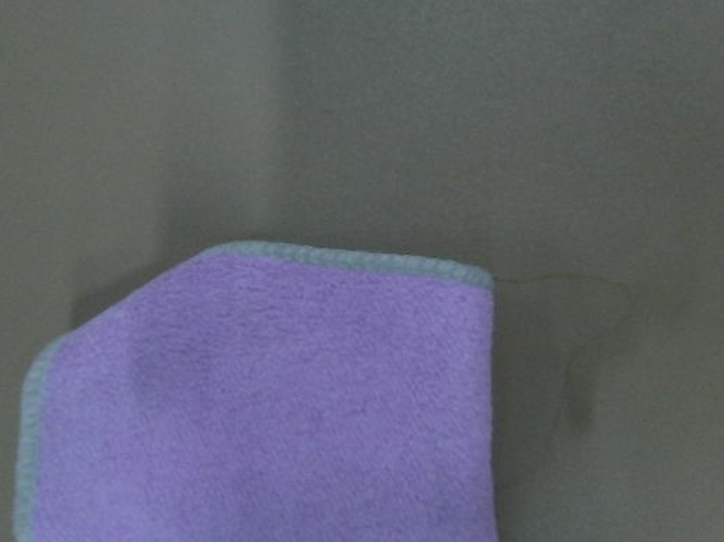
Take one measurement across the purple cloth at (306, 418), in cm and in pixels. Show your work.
Actual size ≈ 13.0 cm
Opposite edges: (23, 418), (490, 418)
Size in the image = 490 − 23 = 467 px
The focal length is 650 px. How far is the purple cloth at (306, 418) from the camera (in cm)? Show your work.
Depth = focal length × actual size ÷ size in the image = 650 × 13.0 ÷ 467 = 18.1 cm
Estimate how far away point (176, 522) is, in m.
0.183
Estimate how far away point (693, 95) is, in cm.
18.9
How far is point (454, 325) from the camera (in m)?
0.179
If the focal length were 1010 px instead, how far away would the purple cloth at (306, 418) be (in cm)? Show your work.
Depth = focal length × actual size ÷ size in the image = 1010 × 13.0 ÷ 467 = 28.1 cm
